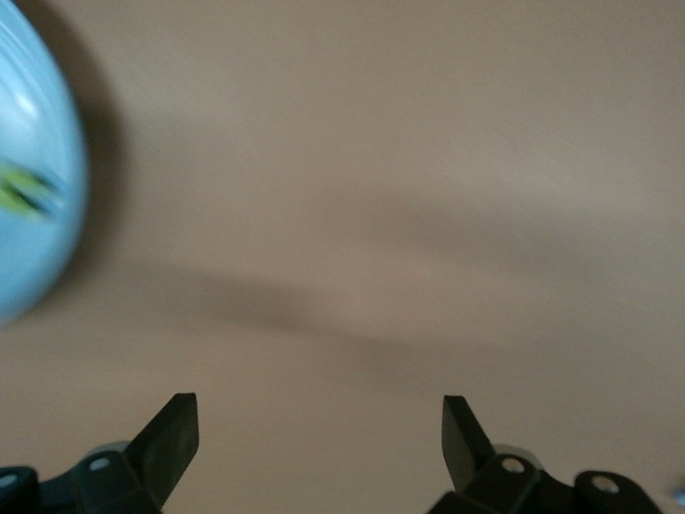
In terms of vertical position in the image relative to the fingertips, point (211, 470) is further down.
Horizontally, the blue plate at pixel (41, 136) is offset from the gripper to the left.
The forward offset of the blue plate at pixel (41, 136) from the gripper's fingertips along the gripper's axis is 6.1 cm.
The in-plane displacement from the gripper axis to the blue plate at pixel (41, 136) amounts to 14.9 cm to the left and 12.3 cm up.
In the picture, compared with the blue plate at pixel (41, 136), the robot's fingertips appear lower.
